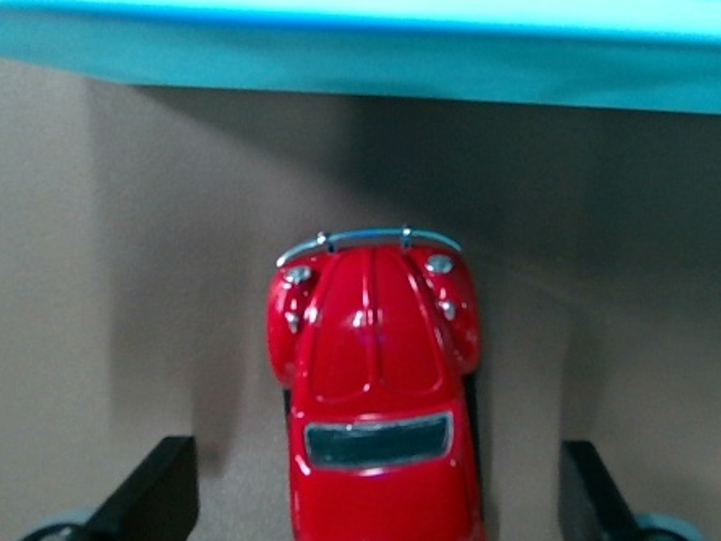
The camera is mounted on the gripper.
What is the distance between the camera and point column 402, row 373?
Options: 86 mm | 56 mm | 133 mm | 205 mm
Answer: 133 mm
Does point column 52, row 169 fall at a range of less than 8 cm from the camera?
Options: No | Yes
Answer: No
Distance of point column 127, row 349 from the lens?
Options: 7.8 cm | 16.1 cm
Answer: 16.1 cm
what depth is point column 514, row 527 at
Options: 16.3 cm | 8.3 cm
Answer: 16.3 cm
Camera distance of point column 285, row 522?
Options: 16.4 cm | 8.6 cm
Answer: 16.4 cm
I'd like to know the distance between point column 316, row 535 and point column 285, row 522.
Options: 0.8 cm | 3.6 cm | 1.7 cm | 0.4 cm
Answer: 3.6 cm
